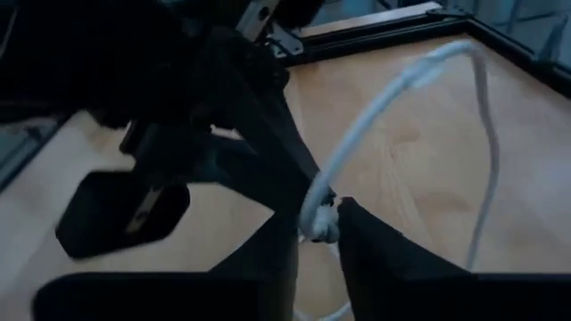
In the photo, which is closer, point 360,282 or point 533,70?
point 360,282

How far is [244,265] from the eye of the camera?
5.9cm

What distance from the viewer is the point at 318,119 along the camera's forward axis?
375 millimetres

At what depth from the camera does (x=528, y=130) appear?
0.300 m

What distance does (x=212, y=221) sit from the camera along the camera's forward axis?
282mm

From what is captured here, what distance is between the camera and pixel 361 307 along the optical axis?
80mm

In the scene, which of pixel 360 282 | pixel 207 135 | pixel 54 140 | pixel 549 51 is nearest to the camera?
pixel 360 282

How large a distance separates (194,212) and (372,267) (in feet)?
0.825

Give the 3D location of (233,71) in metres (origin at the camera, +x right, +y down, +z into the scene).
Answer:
(-0.022, -0.036, 0.116)

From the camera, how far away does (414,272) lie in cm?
5.7

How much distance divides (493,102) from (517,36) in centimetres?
15.3

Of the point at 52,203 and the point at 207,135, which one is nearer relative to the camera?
the point at 207,135

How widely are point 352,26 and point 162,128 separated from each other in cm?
54.1

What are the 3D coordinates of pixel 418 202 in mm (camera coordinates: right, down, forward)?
(117, 38, 258)

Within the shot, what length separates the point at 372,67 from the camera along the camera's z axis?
1.506 feet

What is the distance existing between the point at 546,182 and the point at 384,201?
0.141 m

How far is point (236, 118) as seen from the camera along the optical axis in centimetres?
12.0

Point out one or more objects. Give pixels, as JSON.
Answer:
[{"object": "strand", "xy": [492, 176]}, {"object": "stretch", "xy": [314, 214]}]
